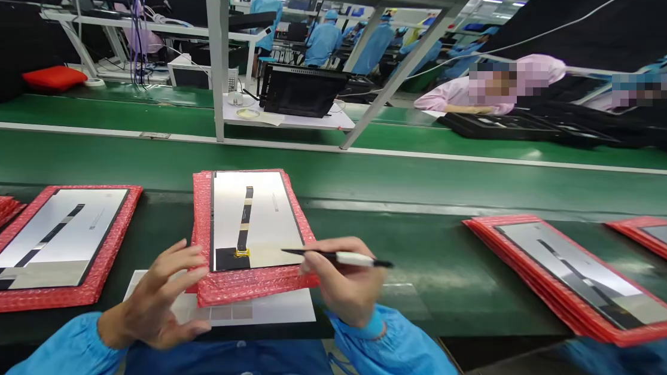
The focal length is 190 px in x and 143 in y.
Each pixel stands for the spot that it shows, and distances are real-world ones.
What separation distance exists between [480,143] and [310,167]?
1.167 meters

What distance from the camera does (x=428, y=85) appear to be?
15.918 feet

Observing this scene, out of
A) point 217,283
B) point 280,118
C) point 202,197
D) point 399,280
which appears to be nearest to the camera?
point 217,283

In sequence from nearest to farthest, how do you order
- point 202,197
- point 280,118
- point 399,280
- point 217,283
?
point 217,283 < point 202,197 < point 399,280 < point 280,118

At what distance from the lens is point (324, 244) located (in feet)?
0.783

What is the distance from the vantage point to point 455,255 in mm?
612

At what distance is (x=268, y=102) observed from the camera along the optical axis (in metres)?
0.608

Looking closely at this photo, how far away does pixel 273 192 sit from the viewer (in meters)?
0.365

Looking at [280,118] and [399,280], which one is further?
[280,118]

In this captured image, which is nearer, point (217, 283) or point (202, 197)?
point (217, 283)

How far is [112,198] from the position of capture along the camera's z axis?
10.11 inches

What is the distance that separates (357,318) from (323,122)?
2.300 feet

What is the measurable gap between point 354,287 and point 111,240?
393 mm

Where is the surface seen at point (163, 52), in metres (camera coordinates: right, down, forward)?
(-2.485, -2.842, 2.130)

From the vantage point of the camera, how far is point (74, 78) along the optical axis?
0.458 m

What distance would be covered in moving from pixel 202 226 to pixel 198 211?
37 mm

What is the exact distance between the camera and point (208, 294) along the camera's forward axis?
0.688 ft

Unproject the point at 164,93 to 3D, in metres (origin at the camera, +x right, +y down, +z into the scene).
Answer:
(-0.804, -0.642, 0.701)

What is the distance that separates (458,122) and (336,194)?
3.512ft

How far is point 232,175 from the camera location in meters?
0.349

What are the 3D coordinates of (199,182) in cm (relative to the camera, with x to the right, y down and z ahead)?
(-24.8, -1.1, 30.6)

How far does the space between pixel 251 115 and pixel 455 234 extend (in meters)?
0.739
